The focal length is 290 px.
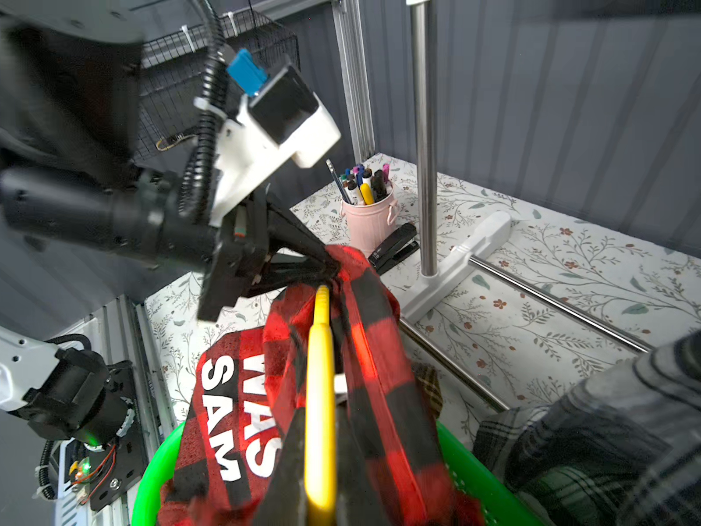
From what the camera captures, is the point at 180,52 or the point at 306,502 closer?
the point at 306,502

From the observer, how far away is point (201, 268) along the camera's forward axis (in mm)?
177

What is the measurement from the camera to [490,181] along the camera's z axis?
0.65 m

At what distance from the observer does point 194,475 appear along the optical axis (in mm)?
279

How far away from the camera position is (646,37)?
38.7 cm

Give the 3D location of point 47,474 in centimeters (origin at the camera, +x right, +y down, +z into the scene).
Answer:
(-43.1, 28.2, 38.4)

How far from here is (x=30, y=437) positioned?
428 millimetres

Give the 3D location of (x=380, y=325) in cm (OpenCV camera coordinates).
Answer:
(1.6, 3.4, 17.5)

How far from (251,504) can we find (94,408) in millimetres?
297

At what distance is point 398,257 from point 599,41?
381 mm

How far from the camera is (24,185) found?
0.13 m

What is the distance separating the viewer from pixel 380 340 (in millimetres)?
167

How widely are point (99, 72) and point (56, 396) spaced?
0.38 metres

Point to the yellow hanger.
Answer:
(319, 386)

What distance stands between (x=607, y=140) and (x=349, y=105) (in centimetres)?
56.2

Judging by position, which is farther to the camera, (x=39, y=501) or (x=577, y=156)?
(x=577, y=156)

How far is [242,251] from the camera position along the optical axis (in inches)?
6.10

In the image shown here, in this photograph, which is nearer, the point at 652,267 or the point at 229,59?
the point at 229,59
